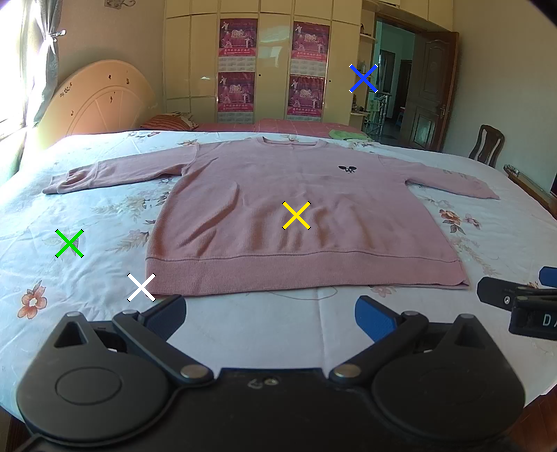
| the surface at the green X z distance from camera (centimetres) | 31.5 |
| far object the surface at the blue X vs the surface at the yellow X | surface at the blue X |
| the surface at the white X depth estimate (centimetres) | 26.9 |
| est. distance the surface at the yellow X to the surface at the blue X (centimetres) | 306.9 |
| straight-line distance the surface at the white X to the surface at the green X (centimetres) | 17.9 |
